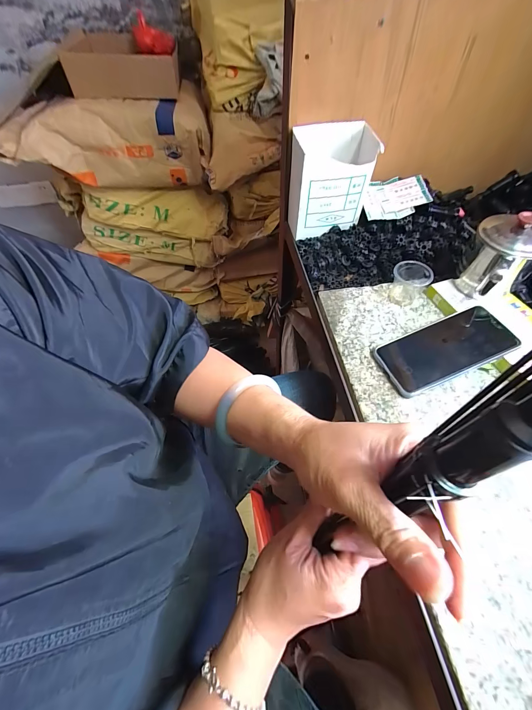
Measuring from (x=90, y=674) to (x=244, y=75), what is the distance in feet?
3.562

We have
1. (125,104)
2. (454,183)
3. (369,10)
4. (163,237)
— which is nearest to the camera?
(369,10)

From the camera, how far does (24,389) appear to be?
152 millimetres

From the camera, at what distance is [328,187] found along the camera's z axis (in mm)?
458

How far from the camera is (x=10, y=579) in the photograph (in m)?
0.123

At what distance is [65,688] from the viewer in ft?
0.501

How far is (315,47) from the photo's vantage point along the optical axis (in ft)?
1.199

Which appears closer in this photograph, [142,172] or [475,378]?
[475,378]

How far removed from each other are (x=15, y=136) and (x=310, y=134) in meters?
0.794

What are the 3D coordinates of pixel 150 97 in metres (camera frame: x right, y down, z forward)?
(-0.317, -0.706, 0.792)

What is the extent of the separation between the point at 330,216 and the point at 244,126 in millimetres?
548

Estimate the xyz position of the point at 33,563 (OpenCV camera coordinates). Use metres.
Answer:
(-0.108, 0.097, 0.134)

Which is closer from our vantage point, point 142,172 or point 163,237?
point 142,172

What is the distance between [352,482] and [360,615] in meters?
0.893

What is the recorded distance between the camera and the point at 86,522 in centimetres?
16.2

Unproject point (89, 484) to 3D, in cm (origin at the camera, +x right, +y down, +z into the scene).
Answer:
(-10.7, 7.9, 17.5)

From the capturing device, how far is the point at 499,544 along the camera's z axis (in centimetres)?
25.8

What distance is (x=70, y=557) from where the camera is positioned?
146mm

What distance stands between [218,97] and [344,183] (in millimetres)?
647

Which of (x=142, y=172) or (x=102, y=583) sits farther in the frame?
(x=142, y=172)

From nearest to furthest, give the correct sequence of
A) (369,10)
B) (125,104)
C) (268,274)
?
1. (369,10)
2. (125,104)
3. (268,274)

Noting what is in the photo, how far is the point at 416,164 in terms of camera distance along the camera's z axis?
21.67 inches

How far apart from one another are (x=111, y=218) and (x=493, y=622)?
1218 millimetres
